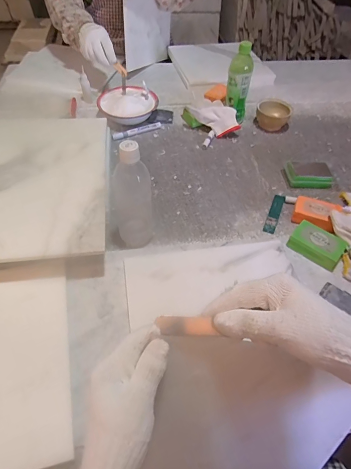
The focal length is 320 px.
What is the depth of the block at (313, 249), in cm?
60.6
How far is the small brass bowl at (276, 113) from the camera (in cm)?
90.8
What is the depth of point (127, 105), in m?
0.870
